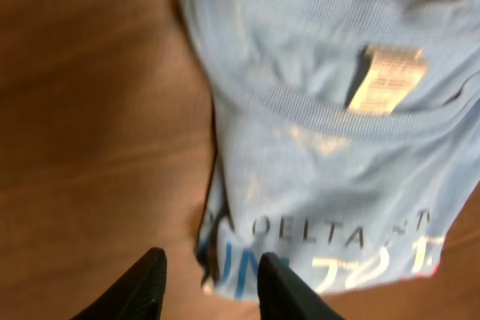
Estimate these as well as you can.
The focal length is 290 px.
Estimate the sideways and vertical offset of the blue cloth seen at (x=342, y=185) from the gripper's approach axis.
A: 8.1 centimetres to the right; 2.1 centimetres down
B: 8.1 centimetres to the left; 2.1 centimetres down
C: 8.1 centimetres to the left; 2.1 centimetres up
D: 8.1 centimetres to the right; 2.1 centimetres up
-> A
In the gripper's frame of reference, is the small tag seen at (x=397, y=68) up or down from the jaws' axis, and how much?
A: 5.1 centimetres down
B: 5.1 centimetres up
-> B
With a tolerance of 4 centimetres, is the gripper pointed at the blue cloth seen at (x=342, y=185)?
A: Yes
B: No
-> B
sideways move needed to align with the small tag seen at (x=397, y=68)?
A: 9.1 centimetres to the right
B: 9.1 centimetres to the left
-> A
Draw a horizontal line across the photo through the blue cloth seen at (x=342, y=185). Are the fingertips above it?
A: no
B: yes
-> A
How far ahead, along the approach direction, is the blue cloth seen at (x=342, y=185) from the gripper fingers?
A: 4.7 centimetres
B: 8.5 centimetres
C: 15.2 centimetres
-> B
